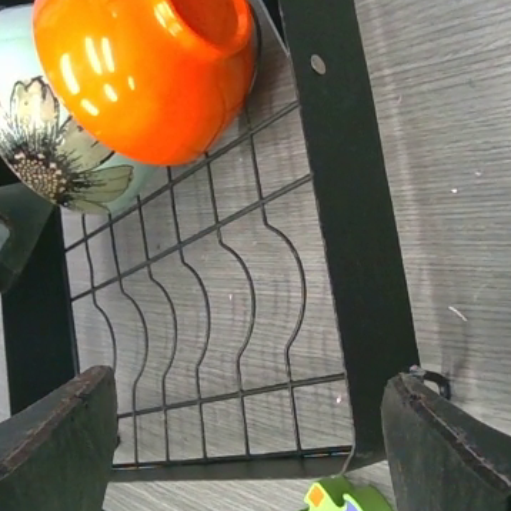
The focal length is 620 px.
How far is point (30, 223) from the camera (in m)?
0.339
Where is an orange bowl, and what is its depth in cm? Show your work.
Location: (144, 23)
Endpoints: (40, 62), (254, 62)
Apparent size = 254 - 40 = 214 px
Actual size ≈ 9.3 cm
Distance = focal length * actual size / apparent size = 620 * 9.3 / 214 = 26.9 cm
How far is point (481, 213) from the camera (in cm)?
24.1
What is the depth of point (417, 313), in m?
0.263
